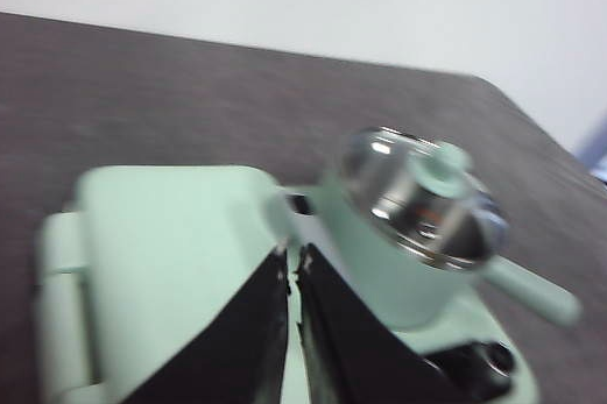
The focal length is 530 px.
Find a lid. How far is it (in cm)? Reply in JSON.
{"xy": [410, 184], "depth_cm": 42.1}
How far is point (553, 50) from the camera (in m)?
1.243
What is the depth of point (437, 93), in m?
1.002
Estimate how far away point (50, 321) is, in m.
0.316
